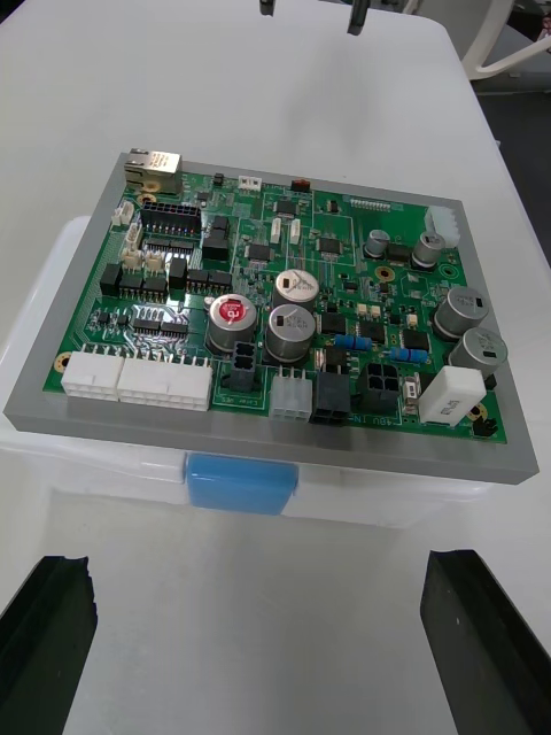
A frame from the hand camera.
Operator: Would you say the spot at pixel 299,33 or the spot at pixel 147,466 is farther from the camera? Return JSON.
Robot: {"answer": "spot at pixel 299,33"}
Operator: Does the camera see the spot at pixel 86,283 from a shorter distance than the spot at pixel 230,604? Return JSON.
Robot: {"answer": true}
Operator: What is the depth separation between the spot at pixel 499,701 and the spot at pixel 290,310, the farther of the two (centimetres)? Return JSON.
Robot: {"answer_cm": 9.4}
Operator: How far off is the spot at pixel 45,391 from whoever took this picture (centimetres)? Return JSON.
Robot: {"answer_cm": 15.9}
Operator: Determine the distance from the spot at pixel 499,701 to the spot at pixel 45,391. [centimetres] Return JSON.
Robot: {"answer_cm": 15.4}
